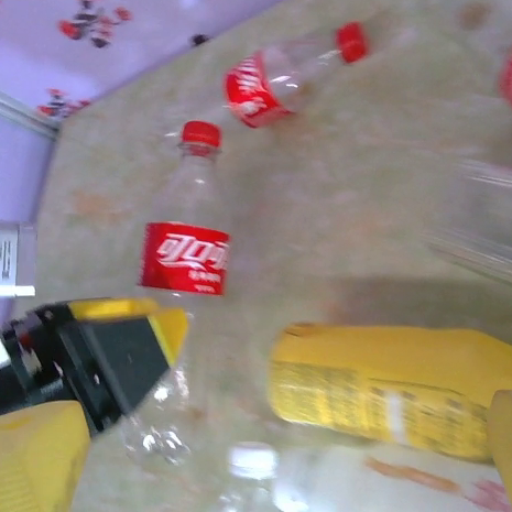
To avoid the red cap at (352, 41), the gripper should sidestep left.
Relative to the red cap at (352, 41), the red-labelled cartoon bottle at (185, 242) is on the left in the image.
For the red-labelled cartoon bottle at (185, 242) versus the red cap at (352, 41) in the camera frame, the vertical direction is down.
